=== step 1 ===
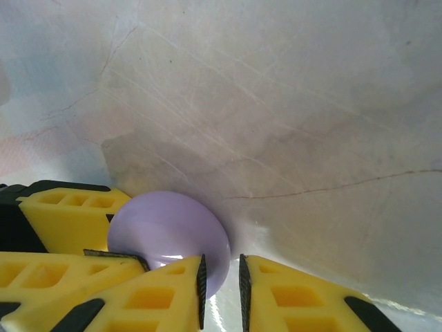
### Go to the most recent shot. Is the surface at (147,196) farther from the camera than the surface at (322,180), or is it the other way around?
the surface at (147,196)

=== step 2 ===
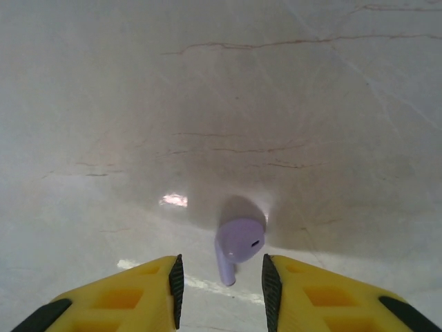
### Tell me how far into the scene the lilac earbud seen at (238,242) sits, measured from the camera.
around 3.8 inches

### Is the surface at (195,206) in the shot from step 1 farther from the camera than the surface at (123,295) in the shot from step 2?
yep

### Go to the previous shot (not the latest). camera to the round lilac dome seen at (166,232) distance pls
around 3.7 inches

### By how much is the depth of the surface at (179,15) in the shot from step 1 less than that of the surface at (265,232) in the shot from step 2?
0.9 inches

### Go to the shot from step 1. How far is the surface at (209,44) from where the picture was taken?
around 3.0 inches

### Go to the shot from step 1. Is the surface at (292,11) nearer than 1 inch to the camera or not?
nope

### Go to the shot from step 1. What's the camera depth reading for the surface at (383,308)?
around 3.1 inches

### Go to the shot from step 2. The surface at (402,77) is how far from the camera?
around 2.8 inches

